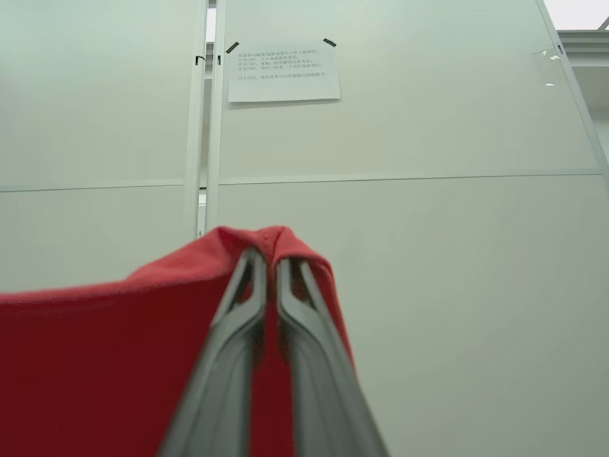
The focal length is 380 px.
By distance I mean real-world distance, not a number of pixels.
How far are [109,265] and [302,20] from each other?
897 millimetres

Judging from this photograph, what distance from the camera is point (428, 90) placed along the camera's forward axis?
107.1cm

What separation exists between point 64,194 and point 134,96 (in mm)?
333

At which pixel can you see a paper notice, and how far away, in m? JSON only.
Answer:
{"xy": [283, 74], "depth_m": 1.061}

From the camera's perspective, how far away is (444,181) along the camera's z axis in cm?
97.3

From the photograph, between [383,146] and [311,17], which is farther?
[311,17]

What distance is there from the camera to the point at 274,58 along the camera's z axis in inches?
42.41

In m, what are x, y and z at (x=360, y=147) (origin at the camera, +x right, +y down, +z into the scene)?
(0.141, -0.210, 0.997)

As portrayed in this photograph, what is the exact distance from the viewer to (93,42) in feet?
3.453

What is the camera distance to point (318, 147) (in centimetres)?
99.0

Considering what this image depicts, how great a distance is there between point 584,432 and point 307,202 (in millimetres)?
732

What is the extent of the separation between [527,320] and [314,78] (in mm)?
793

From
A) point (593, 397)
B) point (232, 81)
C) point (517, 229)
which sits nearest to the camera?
point (593, 397)

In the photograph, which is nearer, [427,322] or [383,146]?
[427,322]

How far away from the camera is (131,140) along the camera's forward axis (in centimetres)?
95.1

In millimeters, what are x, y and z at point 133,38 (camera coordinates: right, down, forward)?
(-514, -575, 1066)

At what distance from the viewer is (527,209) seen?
0.961 meters

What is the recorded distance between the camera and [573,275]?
90.8 centimetres
